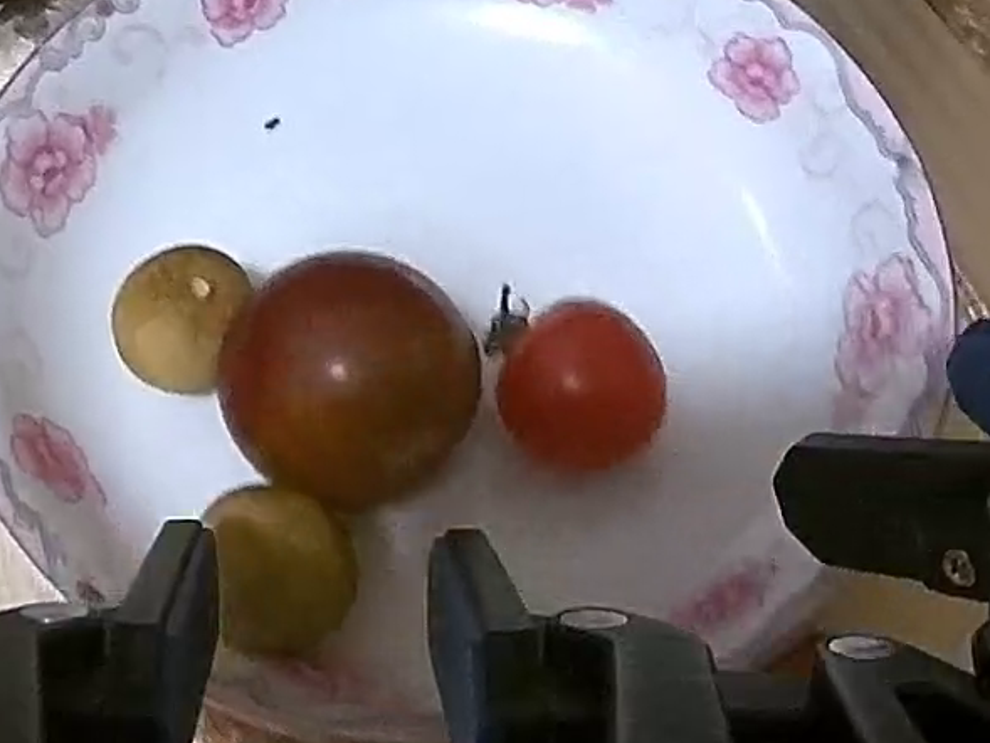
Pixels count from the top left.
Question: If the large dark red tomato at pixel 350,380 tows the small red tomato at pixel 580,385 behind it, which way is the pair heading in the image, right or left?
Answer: Left.

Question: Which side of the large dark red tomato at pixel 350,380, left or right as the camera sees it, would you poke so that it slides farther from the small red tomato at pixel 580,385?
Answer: Right.

